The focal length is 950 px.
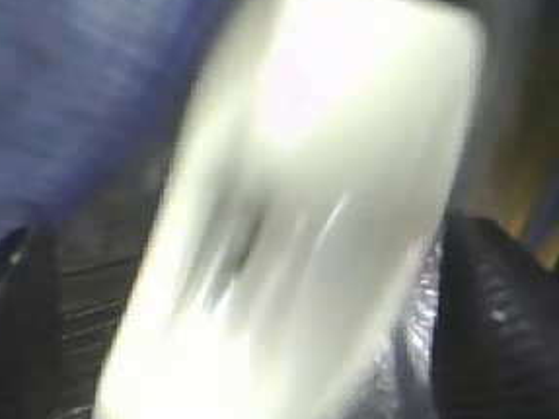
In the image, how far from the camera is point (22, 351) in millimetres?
104

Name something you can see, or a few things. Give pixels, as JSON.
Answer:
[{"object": "blurred lunch box", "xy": [306, 164]}]

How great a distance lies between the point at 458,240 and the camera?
0.369ft

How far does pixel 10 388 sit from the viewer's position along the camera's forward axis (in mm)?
100

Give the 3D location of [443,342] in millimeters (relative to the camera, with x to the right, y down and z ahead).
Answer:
(19, 16, 118)

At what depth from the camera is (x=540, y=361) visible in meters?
0.090

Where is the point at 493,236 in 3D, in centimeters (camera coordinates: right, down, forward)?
(2.5, 0.3, 11.4)

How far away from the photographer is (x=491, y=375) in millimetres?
101

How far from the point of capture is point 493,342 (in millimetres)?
100

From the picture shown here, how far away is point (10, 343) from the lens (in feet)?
0.323

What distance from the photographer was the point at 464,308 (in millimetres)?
108
